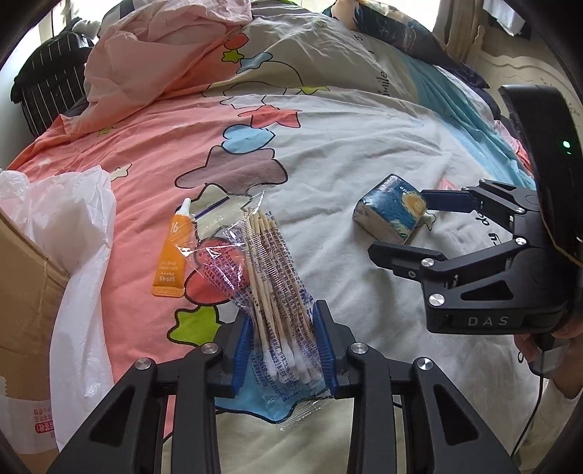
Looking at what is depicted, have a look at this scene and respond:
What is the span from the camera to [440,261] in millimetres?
95

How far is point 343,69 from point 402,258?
0.392 metres

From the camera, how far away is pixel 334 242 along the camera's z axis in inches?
6.20

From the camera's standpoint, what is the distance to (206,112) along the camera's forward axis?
253 millimetres

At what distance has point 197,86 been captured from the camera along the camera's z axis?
29.2 cm

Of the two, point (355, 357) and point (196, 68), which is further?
point (196, 68)

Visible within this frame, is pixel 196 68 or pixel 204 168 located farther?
pixel 196 68

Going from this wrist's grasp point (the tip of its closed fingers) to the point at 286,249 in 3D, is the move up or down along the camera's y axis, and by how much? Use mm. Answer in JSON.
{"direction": "up", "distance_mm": 35}

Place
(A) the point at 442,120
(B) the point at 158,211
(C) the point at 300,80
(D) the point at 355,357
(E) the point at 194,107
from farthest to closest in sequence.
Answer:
1. (A) the point at 442,120
2. (C) the point at 300,80
3. (E) the point at 194,107
4. (B) the point at 158,211
5. (D) the point at 355,357

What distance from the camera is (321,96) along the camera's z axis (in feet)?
1.007

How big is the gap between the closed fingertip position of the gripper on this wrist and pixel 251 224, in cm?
5.5

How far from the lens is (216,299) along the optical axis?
130mm

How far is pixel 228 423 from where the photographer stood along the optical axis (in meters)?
0.093

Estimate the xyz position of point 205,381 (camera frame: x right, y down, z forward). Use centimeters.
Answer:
(-2.5, 4.2, 6.0)

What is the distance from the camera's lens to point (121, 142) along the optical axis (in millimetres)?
202

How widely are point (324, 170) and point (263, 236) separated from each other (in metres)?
0.105

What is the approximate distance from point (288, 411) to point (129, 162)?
0.875 feet

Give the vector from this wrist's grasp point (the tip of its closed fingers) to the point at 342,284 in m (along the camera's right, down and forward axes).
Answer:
(0.039, -0.012, 0.010)

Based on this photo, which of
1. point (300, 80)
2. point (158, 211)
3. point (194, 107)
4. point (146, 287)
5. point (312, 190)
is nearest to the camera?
point (146, 287)

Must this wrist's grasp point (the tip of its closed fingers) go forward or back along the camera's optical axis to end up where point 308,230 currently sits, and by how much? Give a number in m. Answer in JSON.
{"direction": "forward", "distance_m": 0.031}

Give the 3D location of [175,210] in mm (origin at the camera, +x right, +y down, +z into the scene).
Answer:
(-85, -31, 160)

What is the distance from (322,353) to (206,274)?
88mm

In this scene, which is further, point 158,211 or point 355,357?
point 158,211

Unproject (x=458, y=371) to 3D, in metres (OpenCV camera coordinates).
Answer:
(0.130, 0.090, 0.110)

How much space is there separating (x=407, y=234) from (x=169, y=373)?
16.3 centimetres

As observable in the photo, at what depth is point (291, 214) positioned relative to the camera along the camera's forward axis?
167 mm
